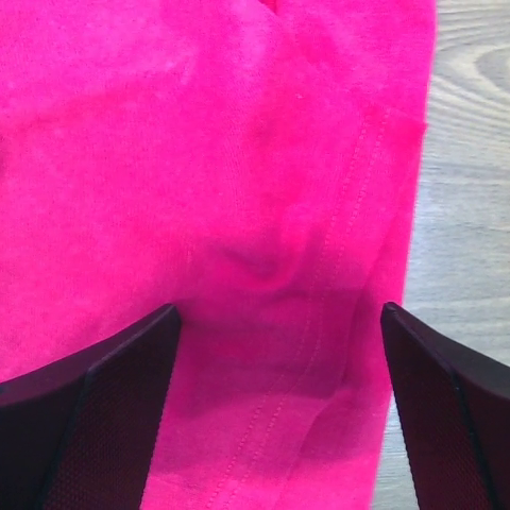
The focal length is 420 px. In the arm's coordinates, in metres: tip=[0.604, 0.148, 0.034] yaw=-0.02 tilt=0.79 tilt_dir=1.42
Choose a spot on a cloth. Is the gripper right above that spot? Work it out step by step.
Cloth: at (164, 128)
Going straight down, the gripper lands at: (276, 311)
Error right in the picture ≈ -0.037 m
Error up in the picture ≈ 0.064 m
Picture right, in the arm's axes = (cos(yaw), sin(yaw)) = (cos(-0.02), sin(-0.02)) = (1.000, -0.020)
Picture up, in the arm's axes = (-sin(yaw), cos(yaw)) = (0.020, 1.000)
Move = error right × picture right + error up × picture up = -0.037 × (1.000, -0.020) + 0.064 × (0.020, 1.000) = (-0.036, 0.065) m
Goal = tip + move = (0.604, 0.148) + (-0.036, 0.065) = (0.568, 0.213) m
Length of the move = √((-0.036)² + 0.065²) = 0.074 m
Lined up (within 0.02 m)? 0.074 ≥ 0.02, so no
